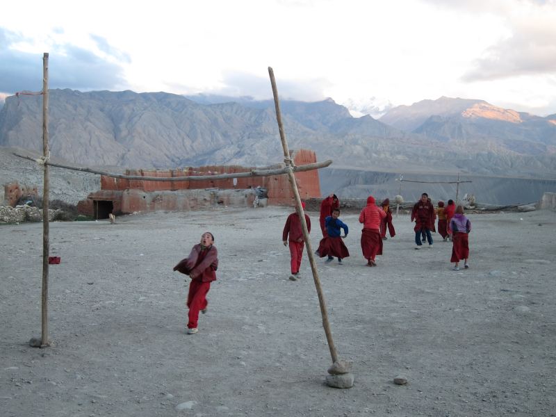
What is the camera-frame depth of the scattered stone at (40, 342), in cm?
527.3
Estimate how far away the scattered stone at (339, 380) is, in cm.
431.6
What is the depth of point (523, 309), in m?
6.461
